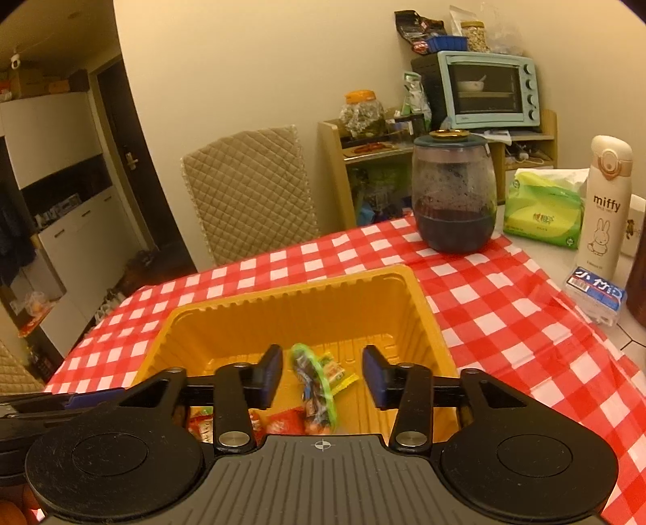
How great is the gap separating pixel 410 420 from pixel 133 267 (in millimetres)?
2996

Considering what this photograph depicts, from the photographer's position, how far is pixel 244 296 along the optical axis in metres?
0.317

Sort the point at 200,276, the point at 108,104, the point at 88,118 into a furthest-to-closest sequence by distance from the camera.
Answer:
the point at 108,104
the point at 88,118
the point at 200,276

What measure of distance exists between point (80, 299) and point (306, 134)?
203.4 centimetres

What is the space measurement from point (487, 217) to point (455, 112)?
2.433 ft

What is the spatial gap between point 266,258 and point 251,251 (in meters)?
0.617

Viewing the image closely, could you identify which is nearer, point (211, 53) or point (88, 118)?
point (211, 53)

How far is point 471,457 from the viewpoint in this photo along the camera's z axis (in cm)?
4.8

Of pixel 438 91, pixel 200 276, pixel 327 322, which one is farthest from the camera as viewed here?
pixel 438 91

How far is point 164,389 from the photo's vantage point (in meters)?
0.079

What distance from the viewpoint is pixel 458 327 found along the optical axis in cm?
29.2

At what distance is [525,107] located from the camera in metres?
0.829

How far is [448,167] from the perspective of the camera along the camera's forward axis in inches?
13.48

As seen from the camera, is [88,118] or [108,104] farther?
[108,104]

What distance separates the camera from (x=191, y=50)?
0.889 metres

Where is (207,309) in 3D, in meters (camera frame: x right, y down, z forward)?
(-0.128, 0.034, 0.318)

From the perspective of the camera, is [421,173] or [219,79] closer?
[421,173]

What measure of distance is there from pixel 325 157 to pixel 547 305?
105.0 centimetres

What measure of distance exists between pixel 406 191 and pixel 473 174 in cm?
97.2

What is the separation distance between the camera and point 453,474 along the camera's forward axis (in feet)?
0.144

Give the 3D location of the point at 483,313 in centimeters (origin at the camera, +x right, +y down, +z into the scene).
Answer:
(17.7, 3.8, 29.7)

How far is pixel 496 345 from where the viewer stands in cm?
25.7

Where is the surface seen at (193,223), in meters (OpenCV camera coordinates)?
(-0.589, -0.254, 1.278)
